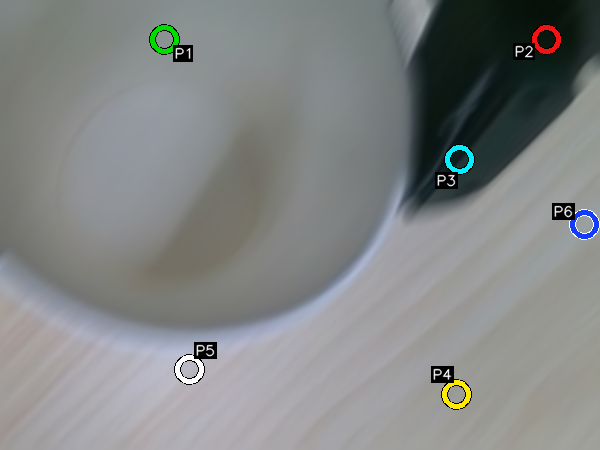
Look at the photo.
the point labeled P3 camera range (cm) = 8.1
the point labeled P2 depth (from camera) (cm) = 6.7
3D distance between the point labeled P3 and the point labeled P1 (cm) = 5.7
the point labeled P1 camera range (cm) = 10.5
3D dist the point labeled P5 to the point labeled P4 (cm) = 8.7
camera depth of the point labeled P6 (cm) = 19.0
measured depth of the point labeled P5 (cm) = 18.4
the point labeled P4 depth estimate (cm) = 19.7
